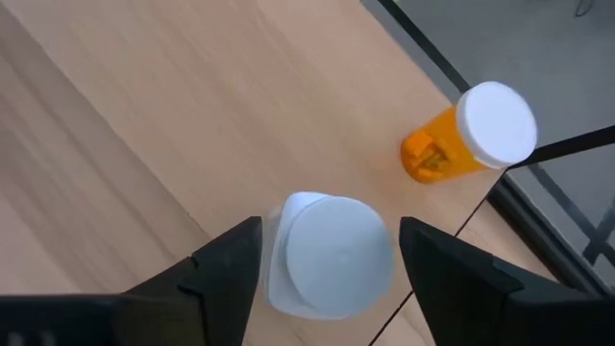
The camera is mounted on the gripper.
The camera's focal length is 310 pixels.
gripper opening for the round white cap @ <338, 245> ... 0.039 meters.
